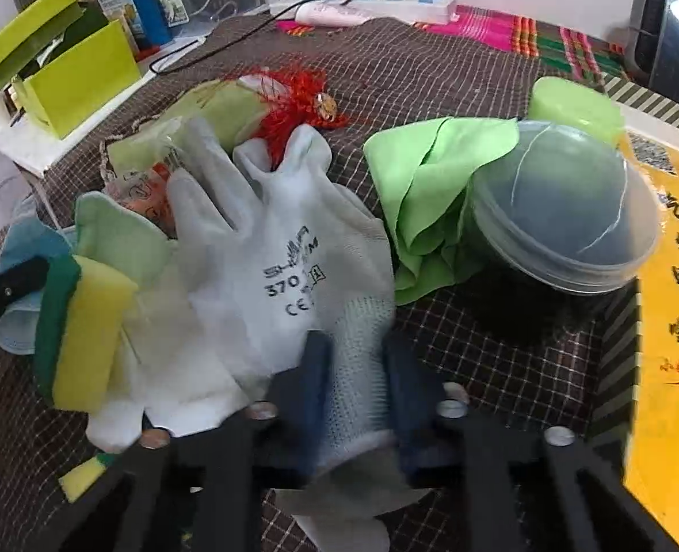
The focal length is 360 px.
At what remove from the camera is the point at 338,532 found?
0.094 metres

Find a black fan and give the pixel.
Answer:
[675, 40]

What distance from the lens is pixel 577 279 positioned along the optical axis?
0.273ft

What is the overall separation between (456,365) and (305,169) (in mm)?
100

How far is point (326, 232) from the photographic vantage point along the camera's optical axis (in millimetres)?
130

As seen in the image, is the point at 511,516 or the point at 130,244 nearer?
the point at 511,516

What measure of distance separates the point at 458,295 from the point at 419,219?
0.037 metres

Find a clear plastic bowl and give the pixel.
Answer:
(560, 212)

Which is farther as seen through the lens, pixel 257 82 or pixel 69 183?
pixel 69 183

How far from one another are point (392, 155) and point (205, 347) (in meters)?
0.115

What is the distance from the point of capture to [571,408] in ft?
0.352

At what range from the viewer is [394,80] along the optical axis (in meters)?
0.235

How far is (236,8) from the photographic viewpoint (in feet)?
1.532

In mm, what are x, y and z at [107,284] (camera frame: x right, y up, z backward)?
(-85, -4, -109)

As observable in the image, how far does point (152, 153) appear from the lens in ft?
0.598

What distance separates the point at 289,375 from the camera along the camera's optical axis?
0.316 ft

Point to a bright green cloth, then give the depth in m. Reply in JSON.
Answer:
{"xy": [428, 189], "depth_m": 0.125}

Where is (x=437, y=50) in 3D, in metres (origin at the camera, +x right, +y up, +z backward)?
(0.088, 0.203, -0.264)

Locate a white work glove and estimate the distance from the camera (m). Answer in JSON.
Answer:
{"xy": [273, 265], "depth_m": 0.127}

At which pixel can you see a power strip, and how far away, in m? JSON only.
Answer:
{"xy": [381, 4], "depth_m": 0.336}

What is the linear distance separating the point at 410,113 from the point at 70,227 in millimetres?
253

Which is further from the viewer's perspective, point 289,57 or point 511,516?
point 289,57
